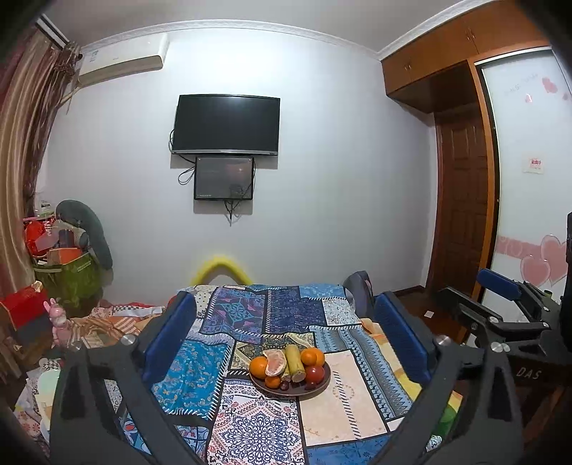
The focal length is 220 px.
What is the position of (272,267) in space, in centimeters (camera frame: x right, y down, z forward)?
(-10.6, 27.2, 160.9)

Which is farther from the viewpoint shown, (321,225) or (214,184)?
(321,225)

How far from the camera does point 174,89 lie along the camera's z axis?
120.7 centimetres

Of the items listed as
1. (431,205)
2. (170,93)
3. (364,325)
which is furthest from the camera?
(431,205)

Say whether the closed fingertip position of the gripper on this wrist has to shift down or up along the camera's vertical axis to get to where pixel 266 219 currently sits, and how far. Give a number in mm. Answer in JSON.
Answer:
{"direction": "up", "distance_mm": 113}

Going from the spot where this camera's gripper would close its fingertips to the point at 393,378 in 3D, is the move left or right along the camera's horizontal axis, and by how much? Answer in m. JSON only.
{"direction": "right", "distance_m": 0.264}

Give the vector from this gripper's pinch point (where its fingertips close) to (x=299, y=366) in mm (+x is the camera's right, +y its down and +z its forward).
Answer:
(27, 259, 280)

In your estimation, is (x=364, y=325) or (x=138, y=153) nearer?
(x=364, y=325)

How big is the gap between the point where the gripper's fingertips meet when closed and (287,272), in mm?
1543

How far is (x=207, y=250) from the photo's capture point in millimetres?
1464

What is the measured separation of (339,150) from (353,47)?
3.667ft

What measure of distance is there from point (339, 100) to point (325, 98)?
0.431 ft

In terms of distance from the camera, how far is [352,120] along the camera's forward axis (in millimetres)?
1600

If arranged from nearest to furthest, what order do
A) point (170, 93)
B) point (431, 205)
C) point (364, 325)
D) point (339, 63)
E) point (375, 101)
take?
point (364, 325) → point (170, 93) → point (339, 63) → point (375, 101) → point (431, 205)

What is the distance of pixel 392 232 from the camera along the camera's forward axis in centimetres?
187.7

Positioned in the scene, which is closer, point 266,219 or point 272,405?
point 272,405

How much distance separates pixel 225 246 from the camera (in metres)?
1.495

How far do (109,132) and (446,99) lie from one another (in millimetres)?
2838

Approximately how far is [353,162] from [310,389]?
5.339 ft

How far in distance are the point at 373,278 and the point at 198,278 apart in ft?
4.939

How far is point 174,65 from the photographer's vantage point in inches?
45.54

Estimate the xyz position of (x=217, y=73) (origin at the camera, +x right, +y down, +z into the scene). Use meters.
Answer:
(-0.514, -1.158, 1.267)

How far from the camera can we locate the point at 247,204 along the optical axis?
4.897 ft

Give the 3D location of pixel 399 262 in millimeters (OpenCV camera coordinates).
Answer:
(1116, 319, 1968)

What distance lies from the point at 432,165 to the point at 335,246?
1.428 metres

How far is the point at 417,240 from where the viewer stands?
2002 mm

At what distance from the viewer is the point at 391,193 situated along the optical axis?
1.804 meters
